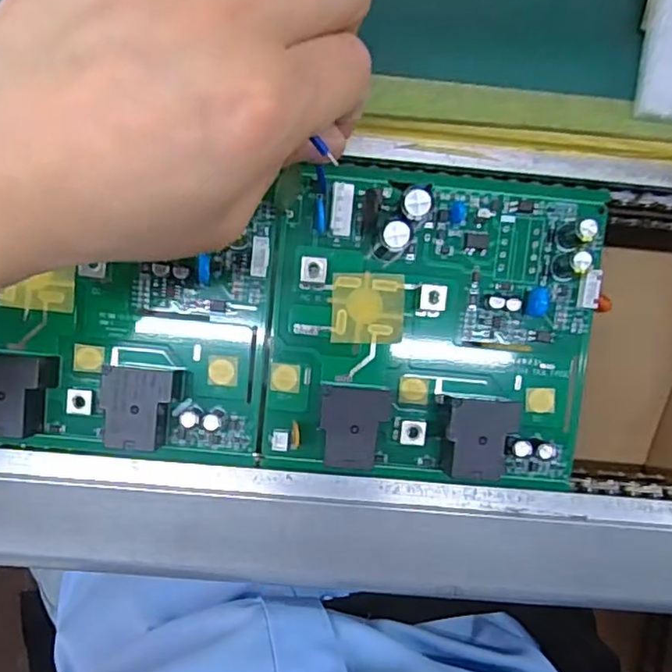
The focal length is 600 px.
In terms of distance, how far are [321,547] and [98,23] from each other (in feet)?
0.617

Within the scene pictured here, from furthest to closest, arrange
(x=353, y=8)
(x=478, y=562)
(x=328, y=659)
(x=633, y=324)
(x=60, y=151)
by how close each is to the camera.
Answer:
(x=633, y=324) → (x=478, y=562) → (x=328, y=659) → (x=353, y=8) → (x=60, y=151)

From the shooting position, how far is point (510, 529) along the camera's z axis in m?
0.251

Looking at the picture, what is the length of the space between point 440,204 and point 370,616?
205mm

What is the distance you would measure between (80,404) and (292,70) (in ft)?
0.484

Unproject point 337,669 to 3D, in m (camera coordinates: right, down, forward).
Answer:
(0.000, 0.130, 0.219)

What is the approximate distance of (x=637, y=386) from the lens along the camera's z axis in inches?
14.84

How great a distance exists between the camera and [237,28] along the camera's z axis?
0.499 feet

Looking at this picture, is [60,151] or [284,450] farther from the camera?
[284,450]

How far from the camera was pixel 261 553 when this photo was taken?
0.765 feet

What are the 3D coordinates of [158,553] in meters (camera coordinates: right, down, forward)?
(-0.071, 0.087, 0.227)

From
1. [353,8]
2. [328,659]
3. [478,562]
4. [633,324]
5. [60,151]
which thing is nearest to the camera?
[60,151]

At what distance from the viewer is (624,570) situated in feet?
0.821

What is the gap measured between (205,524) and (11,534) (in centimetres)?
7.6

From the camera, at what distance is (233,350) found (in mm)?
244

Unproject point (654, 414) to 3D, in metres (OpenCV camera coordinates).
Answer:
(0.187, 0.048, 0.363)

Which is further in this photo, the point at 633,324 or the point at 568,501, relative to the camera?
the point at 633,324

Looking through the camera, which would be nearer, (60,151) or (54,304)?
(60,151)

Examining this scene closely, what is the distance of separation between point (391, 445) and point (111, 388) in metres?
0.114

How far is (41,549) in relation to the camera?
22.2 centimetres

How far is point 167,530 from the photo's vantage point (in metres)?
0.228

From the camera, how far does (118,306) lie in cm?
24.3

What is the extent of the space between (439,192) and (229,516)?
0.154 metres
